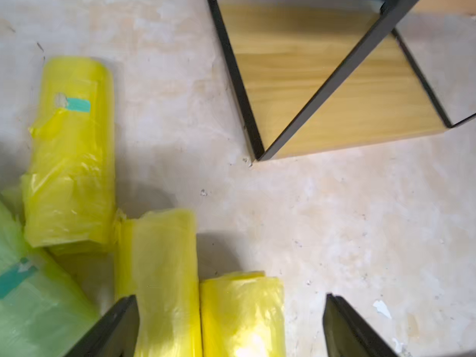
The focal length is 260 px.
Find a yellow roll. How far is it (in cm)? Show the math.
Pixel: (242, 298)
Edges: (203, 336), (284, 330)
Apparent size = √((284 − 203)² + (336 − 330)²) = 81 px
Physical size ≈ 5.0 cm
Distance = focal length × physical size / apparent size = 260 × 5.0 / 81 = 16.0 cm
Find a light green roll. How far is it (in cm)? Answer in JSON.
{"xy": [15, 309], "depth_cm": 13.2}
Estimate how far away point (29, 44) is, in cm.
24.2
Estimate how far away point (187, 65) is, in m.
0.28
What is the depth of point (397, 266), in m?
0.26
